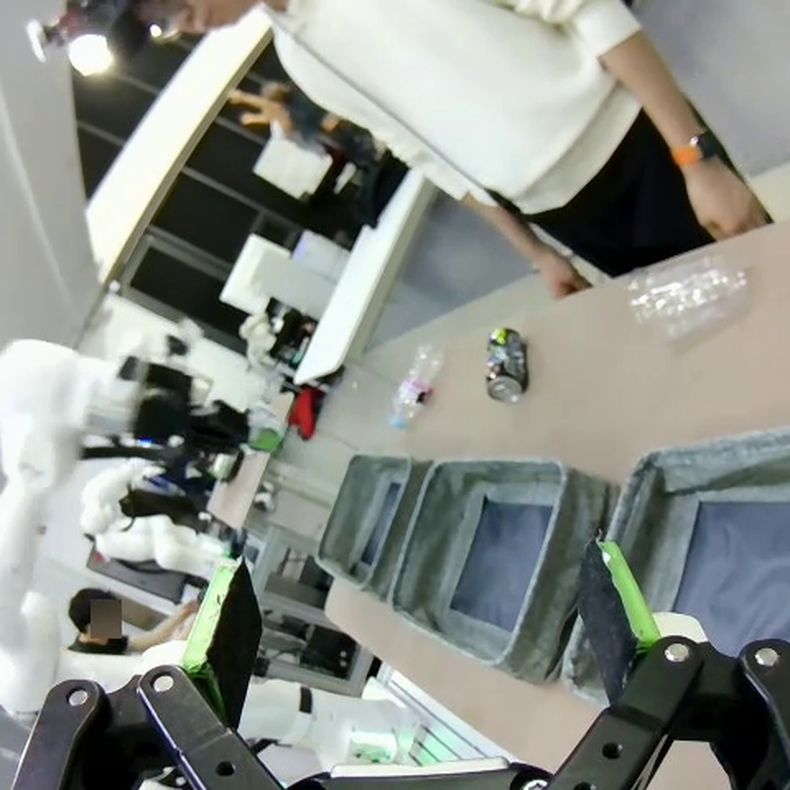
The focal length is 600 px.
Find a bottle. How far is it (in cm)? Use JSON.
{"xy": [413, 390], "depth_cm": 115.4}
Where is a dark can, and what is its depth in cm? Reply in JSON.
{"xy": [506, 366], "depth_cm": 86.3}
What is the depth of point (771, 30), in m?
1.673
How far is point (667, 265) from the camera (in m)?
0.674
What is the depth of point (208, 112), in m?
4.771
